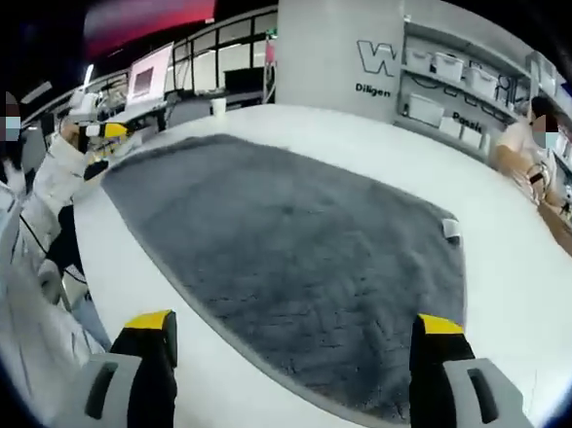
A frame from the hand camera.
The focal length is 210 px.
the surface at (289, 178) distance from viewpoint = 0.328 m
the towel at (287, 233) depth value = 0.224 m
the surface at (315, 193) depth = 0.294 m
